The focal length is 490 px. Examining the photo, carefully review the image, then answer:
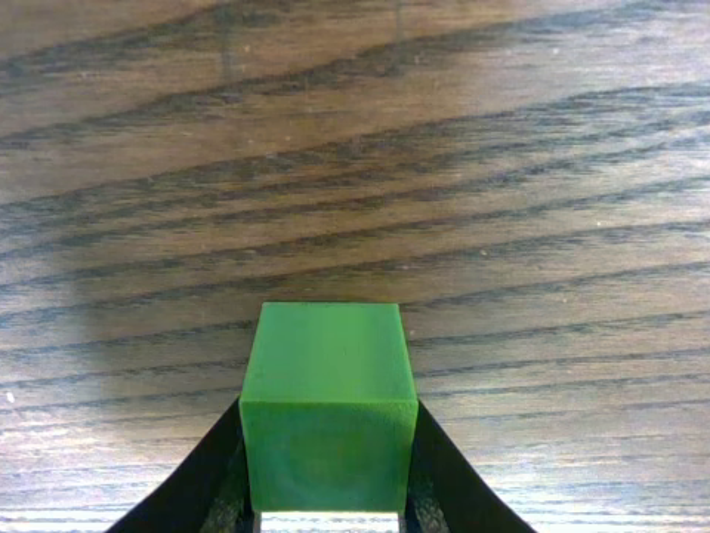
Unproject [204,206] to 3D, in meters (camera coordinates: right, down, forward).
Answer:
(-0.026, -0.010, 0.083)

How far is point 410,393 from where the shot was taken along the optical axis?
7.4 centimetres

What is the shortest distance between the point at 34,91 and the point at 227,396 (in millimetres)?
67

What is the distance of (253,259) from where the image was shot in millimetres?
89

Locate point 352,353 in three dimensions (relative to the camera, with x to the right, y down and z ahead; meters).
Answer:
(0.000, 0.014, 0.081)

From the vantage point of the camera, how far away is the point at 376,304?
9.3 centimetres

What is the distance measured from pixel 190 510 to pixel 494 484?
0.081 meters

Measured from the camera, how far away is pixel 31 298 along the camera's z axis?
9.1 cm

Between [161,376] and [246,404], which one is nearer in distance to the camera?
[246,404]

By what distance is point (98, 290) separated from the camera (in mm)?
91

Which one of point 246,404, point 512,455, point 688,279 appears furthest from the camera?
point 512,455

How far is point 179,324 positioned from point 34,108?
45 mm

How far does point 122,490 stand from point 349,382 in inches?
3.19

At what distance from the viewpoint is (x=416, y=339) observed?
0.097 m

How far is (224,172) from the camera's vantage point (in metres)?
0.081

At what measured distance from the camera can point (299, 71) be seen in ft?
0.242

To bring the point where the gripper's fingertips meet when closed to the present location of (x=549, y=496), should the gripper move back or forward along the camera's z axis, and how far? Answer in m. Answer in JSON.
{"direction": "forward", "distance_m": 0.021}

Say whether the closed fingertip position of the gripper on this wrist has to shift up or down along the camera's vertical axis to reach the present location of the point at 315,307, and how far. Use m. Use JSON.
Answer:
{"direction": "up", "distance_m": 0.024}

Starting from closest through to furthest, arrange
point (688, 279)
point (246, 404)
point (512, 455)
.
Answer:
point (246, 404), point (688, 279), point (512, 455)

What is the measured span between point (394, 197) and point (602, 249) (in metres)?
0.039

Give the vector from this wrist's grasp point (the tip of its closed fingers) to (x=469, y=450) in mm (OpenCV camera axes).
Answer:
(30, 11, 13)

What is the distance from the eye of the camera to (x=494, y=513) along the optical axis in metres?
0.063

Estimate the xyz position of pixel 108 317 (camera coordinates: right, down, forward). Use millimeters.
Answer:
(-49, 10, 94)

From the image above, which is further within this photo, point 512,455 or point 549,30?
point 512,455

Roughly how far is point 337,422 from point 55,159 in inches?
2.51

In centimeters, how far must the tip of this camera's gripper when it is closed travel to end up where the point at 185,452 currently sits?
4.0
